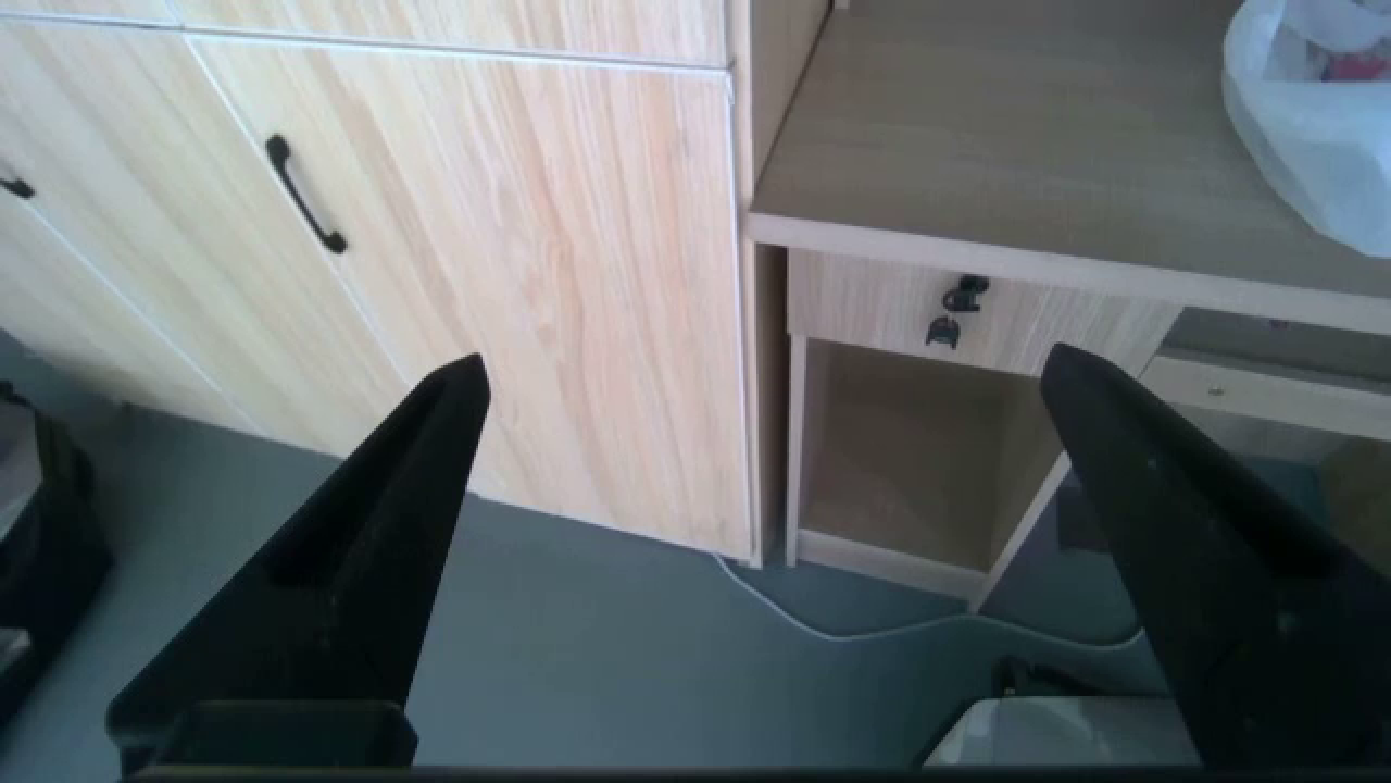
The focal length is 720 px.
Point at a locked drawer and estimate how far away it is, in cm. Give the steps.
Location: (861, 303)
Edges: (791, 291), (1153, 348)
Size in pixels = √((1153 - 791)² + (348 - 291)²) = 366 px
Real size ≈ 28.2 cm
Distance = focal length × real size / size in pixels = 720 × 28.2 / 366 = 55.5 cm
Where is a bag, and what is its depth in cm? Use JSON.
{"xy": [1307, 44], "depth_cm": 54.3}
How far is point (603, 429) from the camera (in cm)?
83.8
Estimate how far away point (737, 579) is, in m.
1.106
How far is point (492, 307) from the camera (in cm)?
71.5
